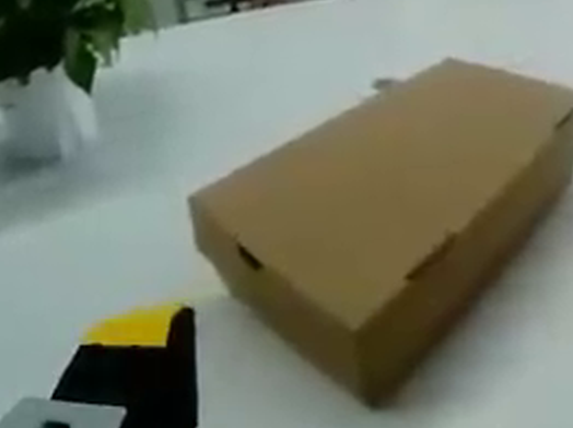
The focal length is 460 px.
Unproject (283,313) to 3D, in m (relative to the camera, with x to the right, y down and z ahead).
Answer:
(-0.005, 0.058, 0.271)

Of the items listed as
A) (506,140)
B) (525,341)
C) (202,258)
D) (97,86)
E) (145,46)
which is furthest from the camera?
(145,46)

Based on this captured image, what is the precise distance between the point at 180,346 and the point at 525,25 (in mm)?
877

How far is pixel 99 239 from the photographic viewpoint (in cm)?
44.3

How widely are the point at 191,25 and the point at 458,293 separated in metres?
0.965

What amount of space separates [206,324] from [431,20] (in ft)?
2.443

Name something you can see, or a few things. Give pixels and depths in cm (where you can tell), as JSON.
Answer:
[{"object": "closed brown cardboard shoe box", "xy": [390, 217], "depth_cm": 25.8}, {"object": "potted plant", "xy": [36, 29]}]

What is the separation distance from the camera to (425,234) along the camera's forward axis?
24.1cm

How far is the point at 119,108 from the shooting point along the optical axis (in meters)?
0.697

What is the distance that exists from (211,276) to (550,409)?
26.8 centimetres

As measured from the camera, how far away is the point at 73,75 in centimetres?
46.0

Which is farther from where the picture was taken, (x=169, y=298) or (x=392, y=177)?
(x=169, y=298)

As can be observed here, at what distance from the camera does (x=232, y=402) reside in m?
0.286

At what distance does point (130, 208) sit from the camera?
47.6cm

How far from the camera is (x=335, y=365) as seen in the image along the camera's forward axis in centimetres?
25.7

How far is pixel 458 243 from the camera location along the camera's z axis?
0.241m

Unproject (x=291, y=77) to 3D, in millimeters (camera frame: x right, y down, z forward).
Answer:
(4, -204, 684)

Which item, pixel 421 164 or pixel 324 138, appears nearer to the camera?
pixel 421 164
